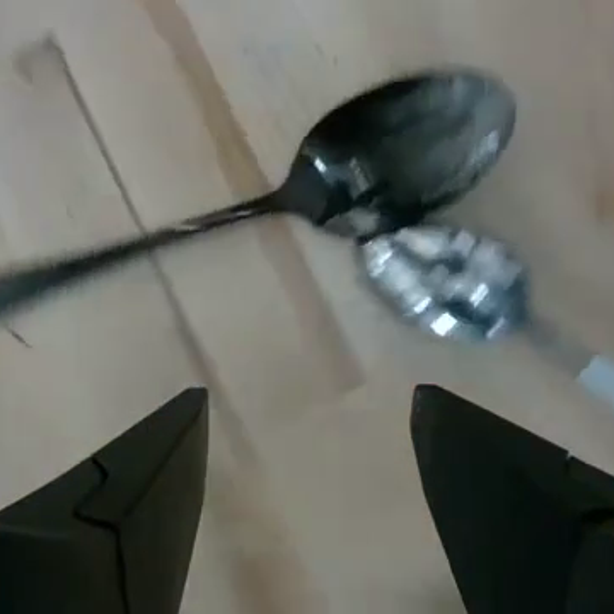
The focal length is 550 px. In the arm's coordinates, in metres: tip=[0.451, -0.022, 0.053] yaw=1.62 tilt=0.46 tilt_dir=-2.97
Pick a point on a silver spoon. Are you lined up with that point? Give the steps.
Silver spoon: at (403, 147)
Where the gripper would land: (308, 395)
Error right in the picture ≈ 0.027 m
Error up in the picture ≈ 0.070 m
Picture right, in the arm's axes = (cos(yaw), sin(yaw)) = (cos(1.62), sin(1.62)) = (-0.049, 0.999)
Picture up, in the arm's axes = (-sin(yaw), cos(yaw)) = (-0.999, -0.049)
Move = error right · picture right + error up · picture up = 0.027 · (-0.049, 0.999) + 0.070 · (-0.999, -0.049) = (-0.071, 0.024) m
Goal = tip + move = (0.451, -0.022) + (-0.071, 0.024) = (0.380, 0.002) m
Length of the move = √((-0.071)² + 0.024²) = 0.075 m
Lined up (within 0.02 m)? 0.075 ≥ 0.02, so no
